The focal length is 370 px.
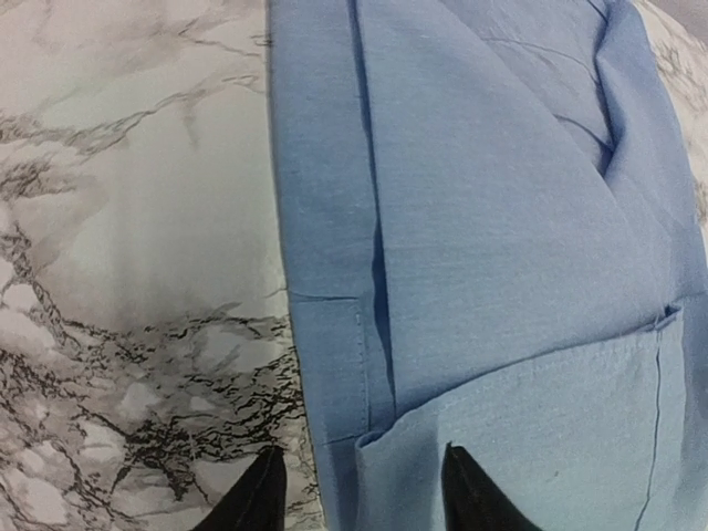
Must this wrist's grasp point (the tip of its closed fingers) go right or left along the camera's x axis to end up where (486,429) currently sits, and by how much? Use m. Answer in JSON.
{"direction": "right", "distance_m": 0.039}

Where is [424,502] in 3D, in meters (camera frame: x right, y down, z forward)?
(0.020, 0.072, 0.101)

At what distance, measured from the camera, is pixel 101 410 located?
0.103 m

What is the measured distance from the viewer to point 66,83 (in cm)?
10.9

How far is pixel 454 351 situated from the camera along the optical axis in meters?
0.109

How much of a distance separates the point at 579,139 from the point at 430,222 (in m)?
0.104

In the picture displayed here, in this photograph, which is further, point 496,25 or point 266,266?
point 496,25

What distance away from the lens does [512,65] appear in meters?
0.142

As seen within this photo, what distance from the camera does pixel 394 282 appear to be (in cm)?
11.0

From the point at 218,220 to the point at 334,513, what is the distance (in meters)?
0.113

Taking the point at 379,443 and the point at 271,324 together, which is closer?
the point at 379,443

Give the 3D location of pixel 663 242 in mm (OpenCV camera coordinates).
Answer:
(167, -17, 159)

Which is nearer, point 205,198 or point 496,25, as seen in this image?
point 205,198

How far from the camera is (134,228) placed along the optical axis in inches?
4.45

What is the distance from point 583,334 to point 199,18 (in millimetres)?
202

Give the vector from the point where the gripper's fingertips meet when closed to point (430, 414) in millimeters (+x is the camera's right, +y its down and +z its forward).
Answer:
(20, -12, 11)

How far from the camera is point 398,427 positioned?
4.01 inches

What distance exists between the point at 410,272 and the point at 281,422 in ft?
0.219

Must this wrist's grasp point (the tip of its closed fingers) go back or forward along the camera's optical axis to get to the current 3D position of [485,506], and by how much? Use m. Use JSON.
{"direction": "back", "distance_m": 0.031}

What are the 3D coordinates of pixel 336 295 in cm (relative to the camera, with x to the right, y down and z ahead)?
(-0.7, 0.7, 11.4)

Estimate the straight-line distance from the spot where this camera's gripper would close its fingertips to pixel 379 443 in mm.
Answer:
11

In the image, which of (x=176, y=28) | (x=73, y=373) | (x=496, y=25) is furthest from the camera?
(x=496, y=25)

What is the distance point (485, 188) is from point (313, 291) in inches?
2.54

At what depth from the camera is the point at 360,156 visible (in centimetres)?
11.1

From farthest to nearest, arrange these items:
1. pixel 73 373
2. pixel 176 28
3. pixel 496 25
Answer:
pixel 496 25 → pixel 176 28 → pixel 73 373

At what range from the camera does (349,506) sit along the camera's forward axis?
0.379 ft

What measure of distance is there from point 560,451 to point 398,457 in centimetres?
6.3
